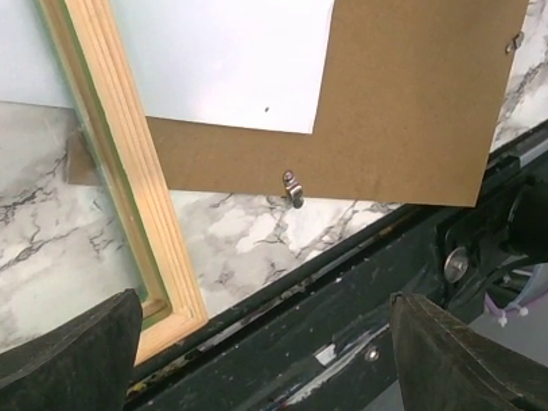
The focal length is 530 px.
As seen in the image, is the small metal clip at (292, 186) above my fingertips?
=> yes
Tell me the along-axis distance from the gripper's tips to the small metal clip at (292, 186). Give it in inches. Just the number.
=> 5.0
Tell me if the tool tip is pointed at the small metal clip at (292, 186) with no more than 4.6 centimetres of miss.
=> no
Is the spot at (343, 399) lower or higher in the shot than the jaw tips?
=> lower
